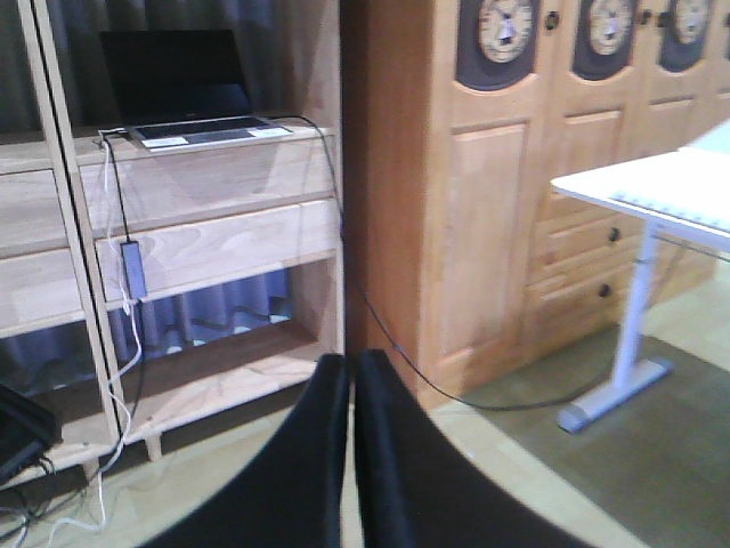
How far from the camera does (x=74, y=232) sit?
43.07 inches

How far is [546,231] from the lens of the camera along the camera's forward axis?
1610 mm

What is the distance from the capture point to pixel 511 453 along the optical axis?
141.8 cm

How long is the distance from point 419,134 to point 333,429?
4.020ft

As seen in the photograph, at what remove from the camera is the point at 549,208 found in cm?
158.2

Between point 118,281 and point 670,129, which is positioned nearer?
point 118,281

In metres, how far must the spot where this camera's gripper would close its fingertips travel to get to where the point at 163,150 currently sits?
1.054

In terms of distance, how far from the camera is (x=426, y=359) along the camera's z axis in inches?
58.83

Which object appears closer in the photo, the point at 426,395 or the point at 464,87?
the point at 464,87

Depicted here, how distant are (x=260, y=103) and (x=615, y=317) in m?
1.407

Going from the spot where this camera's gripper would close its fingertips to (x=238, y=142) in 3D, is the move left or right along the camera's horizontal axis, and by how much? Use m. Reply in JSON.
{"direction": "left", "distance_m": 0.231}

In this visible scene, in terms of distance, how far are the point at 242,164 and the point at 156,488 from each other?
0.771 meters

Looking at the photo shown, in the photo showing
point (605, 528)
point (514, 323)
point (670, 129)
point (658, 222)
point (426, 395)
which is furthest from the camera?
point (670, 129)

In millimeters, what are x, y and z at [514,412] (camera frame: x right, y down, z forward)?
(449, 444, 1564)

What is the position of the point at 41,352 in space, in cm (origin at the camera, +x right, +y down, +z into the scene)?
(-79.6, 25.9, 146.6)

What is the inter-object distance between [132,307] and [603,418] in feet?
4.085

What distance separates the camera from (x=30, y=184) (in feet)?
3.392

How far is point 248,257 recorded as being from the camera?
130.1 centimetres

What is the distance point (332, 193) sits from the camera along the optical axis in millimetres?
1374

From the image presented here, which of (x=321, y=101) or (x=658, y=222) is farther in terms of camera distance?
(x=321, y=101)

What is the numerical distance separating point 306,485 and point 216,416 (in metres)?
1.580

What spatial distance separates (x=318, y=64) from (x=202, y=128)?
1.020 feet

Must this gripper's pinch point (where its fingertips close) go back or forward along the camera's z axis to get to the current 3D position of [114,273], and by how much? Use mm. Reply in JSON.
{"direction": "forward", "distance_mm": 1037}

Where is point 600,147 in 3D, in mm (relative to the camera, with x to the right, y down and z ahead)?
(709, -294, 1622)

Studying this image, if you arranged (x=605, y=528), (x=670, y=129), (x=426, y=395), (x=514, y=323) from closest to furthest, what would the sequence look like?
(x=605, y=528), (x=426, y=395), (x=514, y=323), (x=670, y=129)

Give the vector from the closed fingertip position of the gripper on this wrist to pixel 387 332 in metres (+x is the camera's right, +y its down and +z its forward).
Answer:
(0.099, 0.199, 1.462)

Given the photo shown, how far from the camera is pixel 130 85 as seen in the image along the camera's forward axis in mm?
1259
